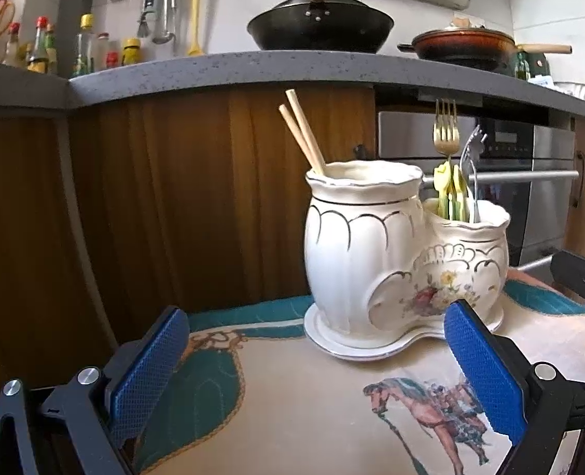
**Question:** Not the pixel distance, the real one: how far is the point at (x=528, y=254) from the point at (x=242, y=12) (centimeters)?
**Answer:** approx 109.5 cm

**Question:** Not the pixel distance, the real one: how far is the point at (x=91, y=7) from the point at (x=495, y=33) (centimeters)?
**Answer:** approx 125.5 cm

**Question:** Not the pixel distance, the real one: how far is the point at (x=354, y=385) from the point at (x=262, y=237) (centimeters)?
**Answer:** approx 29.6 cm

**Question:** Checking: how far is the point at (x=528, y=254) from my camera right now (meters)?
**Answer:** About 0.627 m from the camera.

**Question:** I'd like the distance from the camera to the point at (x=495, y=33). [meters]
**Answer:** Somewhere near 0.597 m.

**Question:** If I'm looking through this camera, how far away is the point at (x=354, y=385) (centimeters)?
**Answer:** Roughly 22.7 cm.

